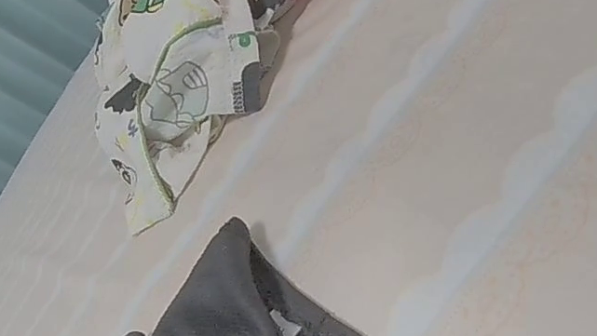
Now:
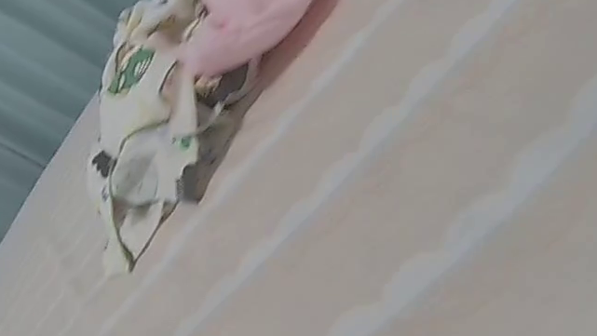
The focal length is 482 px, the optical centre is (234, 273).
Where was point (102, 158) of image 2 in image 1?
[124, 93]
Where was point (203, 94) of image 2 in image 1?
out of view
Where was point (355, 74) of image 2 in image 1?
out of view
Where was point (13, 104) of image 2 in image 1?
out of view
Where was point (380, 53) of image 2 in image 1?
out of view
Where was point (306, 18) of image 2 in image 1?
out of view
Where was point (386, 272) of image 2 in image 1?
out of view
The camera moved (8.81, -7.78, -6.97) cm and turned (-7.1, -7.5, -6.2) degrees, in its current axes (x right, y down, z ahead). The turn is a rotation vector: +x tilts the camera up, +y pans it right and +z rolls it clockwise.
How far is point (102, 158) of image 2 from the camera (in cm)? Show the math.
Match in image 1: (124, 93)
Lens distortion: too large to triangulate
Depth ≈ 39.5 cm
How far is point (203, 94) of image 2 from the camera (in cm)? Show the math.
Match in image 1: out of view, so can't triangulate
Depth ≈ 32.0 cm
